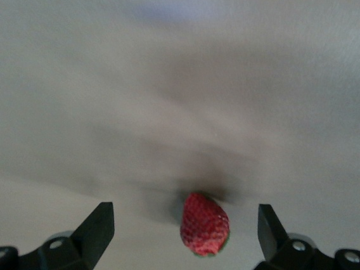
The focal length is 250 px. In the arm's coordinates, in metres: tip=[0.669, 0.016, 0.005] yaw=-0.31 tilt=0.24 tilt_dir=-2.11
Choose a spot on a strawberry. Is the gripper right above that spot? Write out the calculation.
Strawberry: pixel (204, 224)
Spot straight below the gripper: (188, 208)
Offset right in the picture ≈ 0.011 m
Offset up in the picture ≈ 0.004 m
Picture right, in the arm's axes = (cos(yaw), sin(yaw)) = (cos(-0.31), sin(-0.31)) = (0.952, -0.305)
Picture up, in the arm's axes = (-sin(yaw), cos(yaw)) = (0.305, 0.952)
Move = offset right × picture right + offset up × picture up = 0.011 × (0.952, -0.305) + 0.004 × (0.305, 0.952) = (0.012, 0.000) m
New position = tip + move = (0.669, 0.016) + (0.012, 0.000) = (0.681, 0.016) m
Distance to move = √(0.012² + 0.000²) = 0.012 m
Lined up (within 0.02 m)? 0.012 < 0.02, so yes
